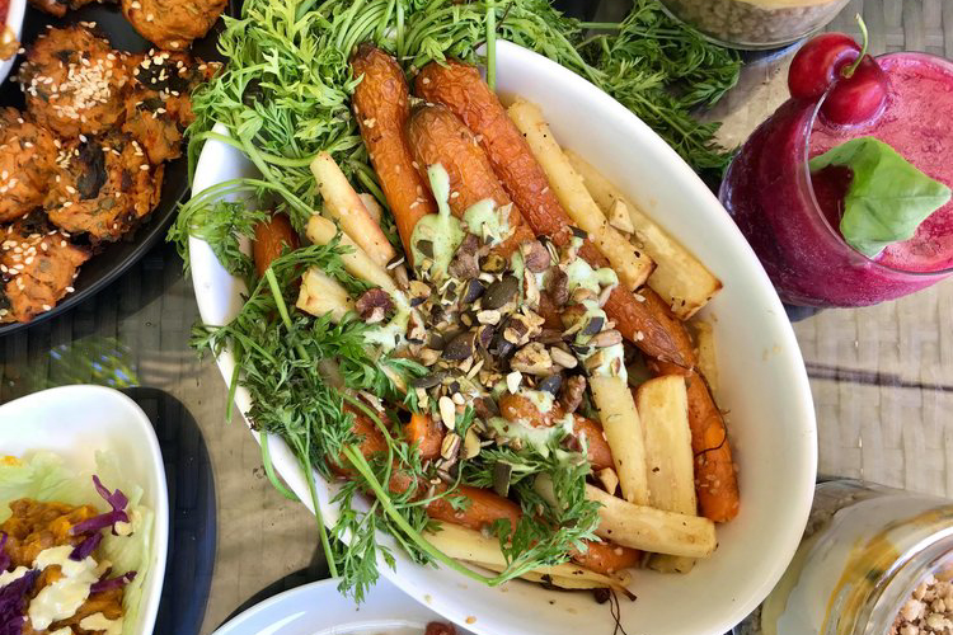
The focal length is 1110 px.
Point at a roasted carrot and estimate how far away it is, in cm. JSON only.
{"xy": [531, 187], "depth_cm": 43.5}
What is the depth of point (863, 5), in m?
0.496
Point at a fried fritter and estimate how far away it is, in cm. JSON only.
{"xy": [104, 188], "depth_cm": 46.5}
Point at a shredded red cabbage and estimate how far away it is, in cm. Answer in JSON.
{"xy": [106, 517], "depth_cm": 47.6}
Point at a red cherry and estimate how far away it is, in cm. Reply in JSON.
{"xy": [857, 95], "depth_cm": 39.5}
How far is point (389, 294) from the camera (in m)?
0.419
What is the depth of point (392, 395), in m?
0.423
